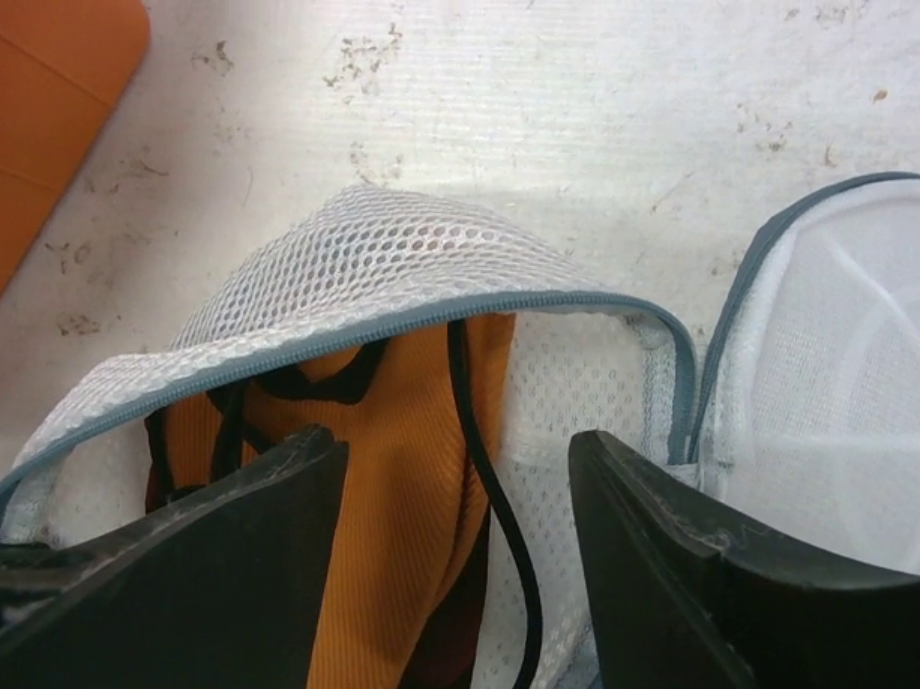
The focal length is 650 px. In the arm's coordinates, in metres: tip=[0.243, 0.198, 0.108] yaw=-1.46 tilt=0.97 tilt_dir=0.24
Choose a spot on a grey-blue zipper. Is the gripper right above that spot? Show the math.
Grey-blue zipper: at (389, 326)
Where the gripper would land: (472, 435)
Gap right in the image ≈ -0.008 m
Gap up in the image ≈ 0.024 m
Image right, in the arm's axes = (cos(yaw), sin(yaw)) = (cos(-1.46), sin(-1.46)) = (0.111, -0.994)
Image up, in the arm's axes = (-sin(yaw), cos(yaw)) = (0.994, 0.111)
Move = gap right · image right + gap up · image up = -0.008 · (0.111, -0.994) + 0.024 · (0.994, 0.111) = (0.023, 0.011) m
New position = tip + move = (0.243, 0.198) + (0.023, 0.011) = (0.266, 0.209) m
Length of the move = √(0.023² + 0.011²) = 0.025 m
Lined up (within 0.02 m)? 0.025 ≥ 0.02, so no
